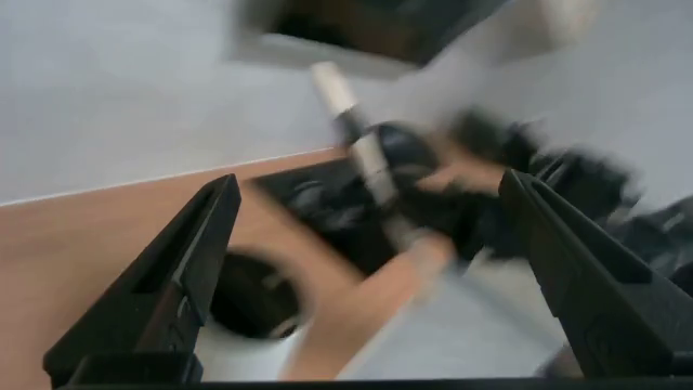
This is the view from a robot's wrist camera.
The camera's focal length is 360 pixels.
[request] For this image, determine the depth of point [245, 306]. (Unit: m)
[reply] Approximately 0.366 m.
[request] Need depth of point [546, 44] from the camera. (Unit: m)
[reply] Approximately 1.760 m.
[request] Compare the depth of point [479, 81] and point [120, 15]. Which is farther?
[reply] Point [479, 81].
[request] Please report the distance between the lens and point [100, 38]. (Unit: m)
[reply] Approximately 0.569 m.
